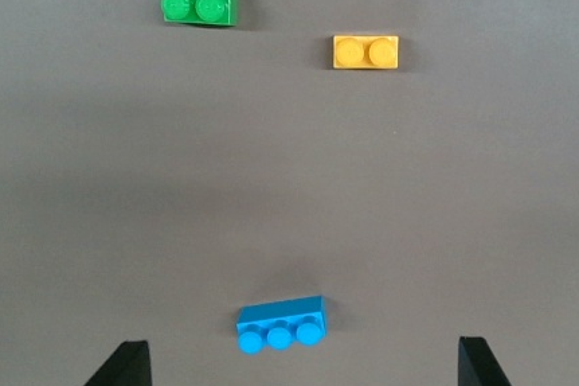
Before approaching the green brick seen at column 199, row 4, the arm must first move 122 millimetres to the left and 171 millimetres up.
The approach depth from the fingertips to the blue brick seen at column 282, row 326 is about 386 millimetres.
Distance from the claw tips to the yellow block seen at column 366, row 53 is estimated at 377 millimetres.
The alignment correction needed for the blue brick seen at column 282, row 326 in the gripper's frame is 52 millimetres to the left and 161 millimetres down.
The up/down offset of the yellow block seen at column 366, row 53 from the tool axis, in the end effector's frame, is 127 millimetres up.
